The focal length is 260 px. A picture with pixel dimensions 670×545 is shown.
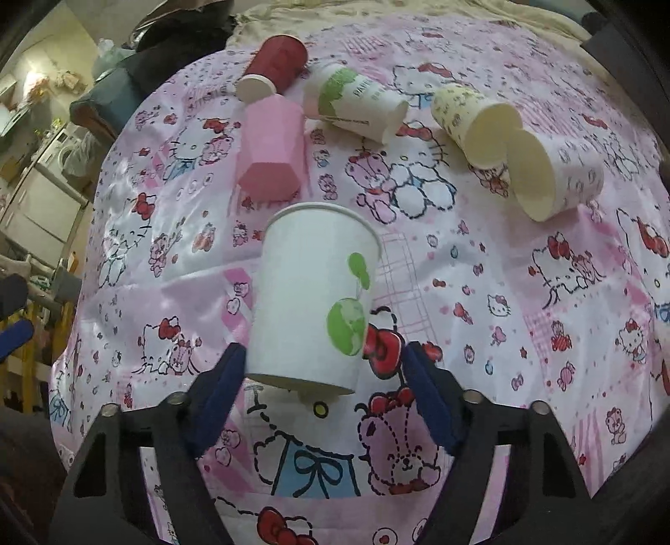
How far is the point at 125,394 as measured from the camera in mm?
159

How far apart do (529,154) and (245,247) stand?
0.773 feet

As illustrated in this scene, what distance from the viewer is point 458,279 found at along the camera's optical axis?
156mm

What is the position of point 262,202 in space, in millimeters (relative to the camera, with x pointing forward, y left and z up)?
(223, 56, 69)

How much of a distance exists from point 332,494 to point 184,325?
16.8 cm

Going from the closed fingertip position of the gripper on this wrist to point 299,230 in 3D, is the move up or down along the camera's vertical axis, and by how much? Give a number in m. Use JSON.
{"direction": "up", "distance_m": 0.058}

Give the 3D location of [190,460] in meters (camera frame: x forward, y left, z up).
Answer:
(0.047, 0.034, -0.047)

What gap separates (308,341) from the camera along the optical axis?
0.316 feet

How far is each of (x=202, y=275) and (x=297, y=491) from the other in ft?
0.595

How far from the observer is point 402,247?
6.85 inches

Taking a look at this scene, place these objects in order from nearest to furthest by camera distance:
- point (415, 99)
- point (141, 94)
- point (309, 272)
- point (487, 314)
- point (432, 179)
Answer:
point (309, 272)
point (487, 314)
point (432, 179)
point (415, 99)
point (141, 94)

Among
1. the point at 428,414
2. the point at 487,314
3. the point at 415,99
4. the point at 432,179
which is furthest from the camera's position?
the point at 415,99

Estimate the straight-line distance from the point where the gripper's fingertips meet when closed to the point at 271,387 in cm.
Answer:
4.5

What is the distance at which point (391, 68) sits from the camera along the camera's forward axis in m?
0.282

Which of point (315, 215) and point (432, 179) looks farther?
point (432, 179)

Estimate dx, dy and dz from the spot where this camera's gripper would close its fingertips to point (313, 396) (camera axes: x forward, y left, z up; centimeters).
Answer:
(0.5, 0.7, -3.0)

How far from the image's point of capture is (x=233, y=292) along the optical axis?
194mm

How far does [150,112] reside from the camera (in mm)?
340

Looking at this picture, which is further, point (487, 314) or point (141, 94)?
point (141, 94)

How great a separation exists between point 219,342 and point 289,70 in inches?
15.08

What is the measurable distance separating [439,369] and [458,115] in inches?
7.70

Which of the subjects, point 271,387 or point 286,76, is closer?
point 271,387

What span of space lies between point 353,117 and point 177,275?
0.214 meters

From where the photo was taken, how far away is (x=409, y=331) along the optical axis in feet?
0.478

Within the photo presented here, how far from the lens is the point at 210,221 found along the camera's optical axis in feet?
0.745

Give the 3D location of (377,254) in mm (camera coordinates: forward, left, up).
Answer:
(131, -27, 12)

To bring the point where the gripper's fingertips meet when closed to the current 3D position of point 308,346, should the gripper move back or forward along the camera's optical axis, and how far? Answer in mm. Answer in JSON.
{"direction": "back", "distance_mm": 34}
